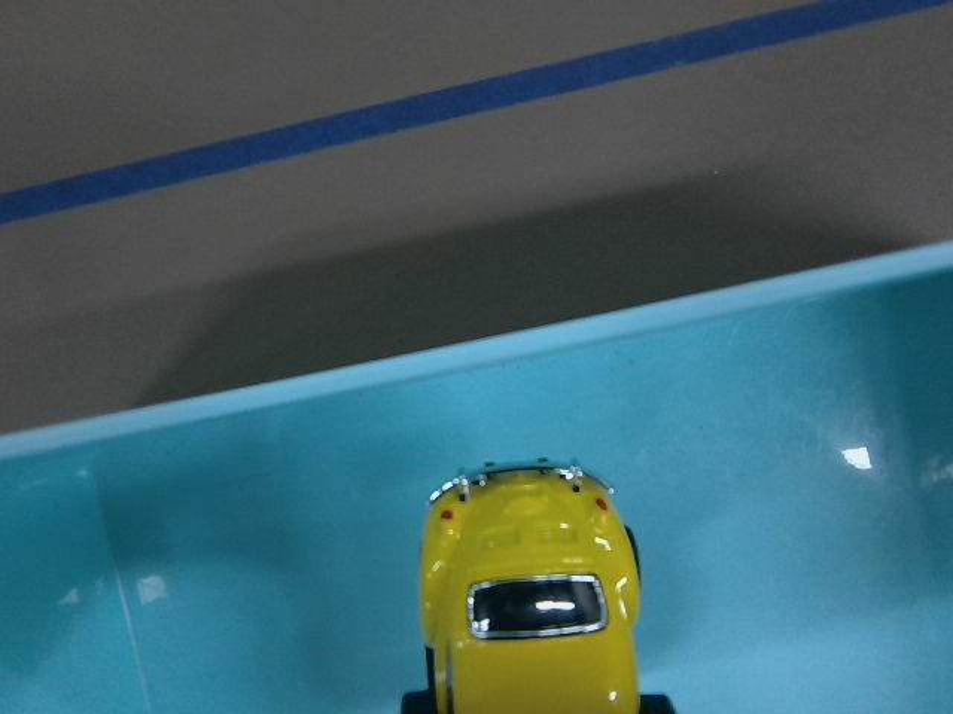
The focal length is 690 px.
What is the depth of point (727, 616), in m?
0.224
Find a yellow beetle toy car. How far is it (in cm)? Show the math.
Pixel: (527, 554)
Endpoints: (420, 586), (639, 586)
Apparent size = 639 - 420 = 219 px
Actual size ≈ 4.4 cm
Depth = focal length · actual size / apparent size = 690 · 4.4 / 219 = 13.9 cm
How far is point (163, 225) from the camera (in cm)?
22.9
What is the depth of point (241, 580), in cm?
23.2
